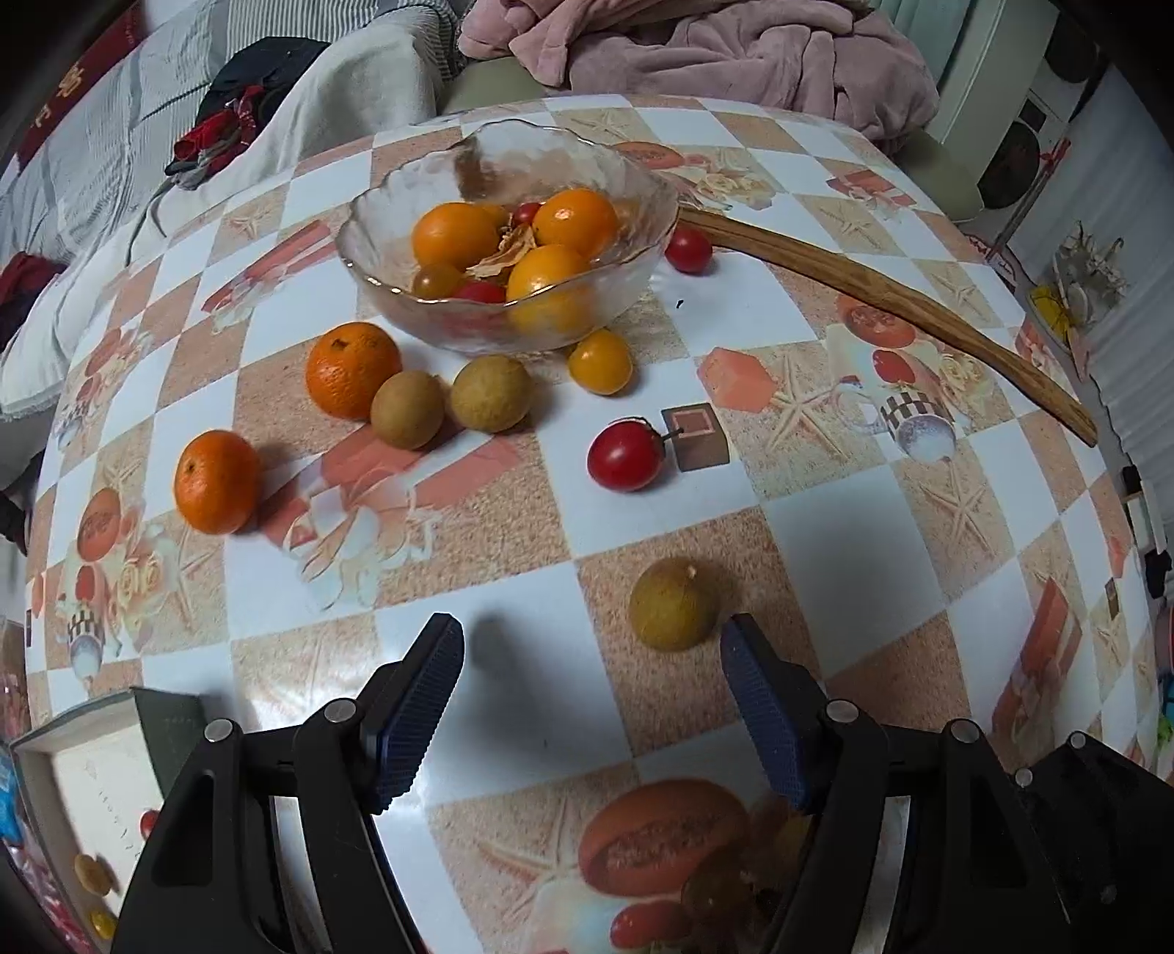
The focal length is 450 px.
Measure the width of the red tomato from the image.
Answer: I'd say 2.3 centimeters.
gripper aperture needed for the brownish-yellow round fruit?
Answer: roughly 2.4 centimeters
Which is the more distant of the checkered table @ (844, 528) and the long wooden stick?
Answer: The long wooden stick is farther.
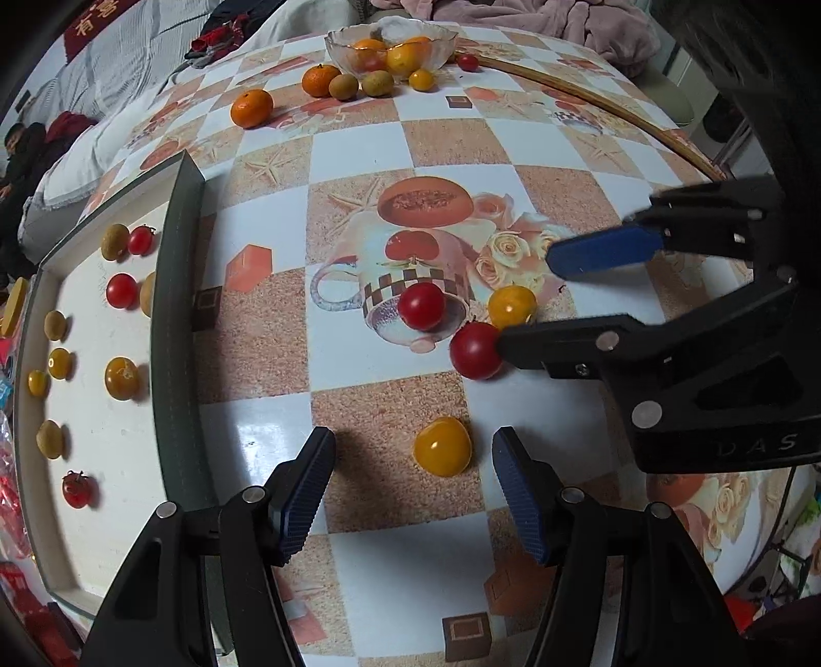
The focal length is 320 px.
Measure the width of the yellow cherry tomato from the image.
Answer: I'd say 2.2 centimeters.
